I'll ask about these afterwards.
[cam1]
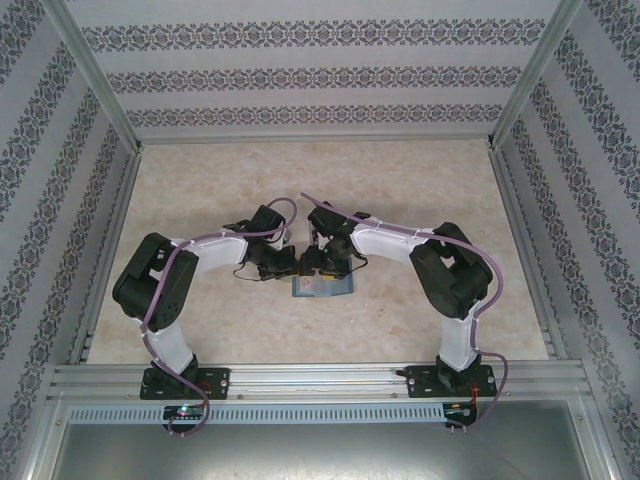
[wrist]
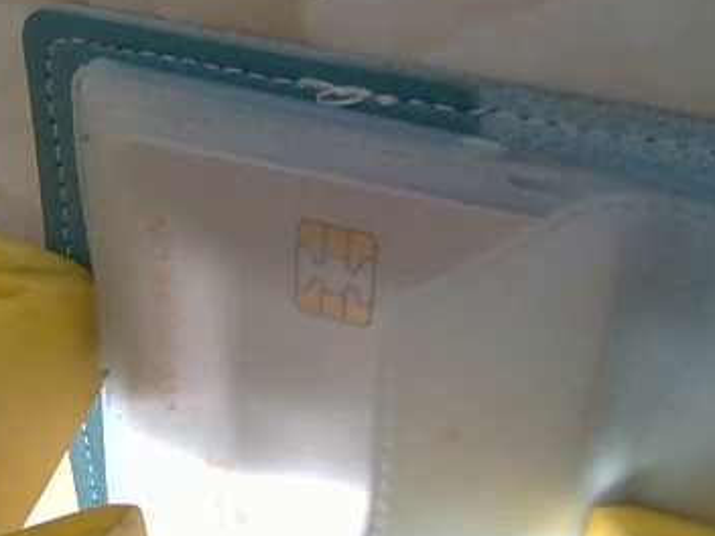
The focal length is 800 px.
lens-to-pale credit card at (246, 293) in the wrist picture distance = 0.092 meters
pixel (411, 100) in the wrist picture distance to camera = 0.080 meters
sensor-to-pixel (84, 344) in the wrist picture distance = 0.103 meters
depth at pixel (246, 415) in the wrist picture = 0.101 meters
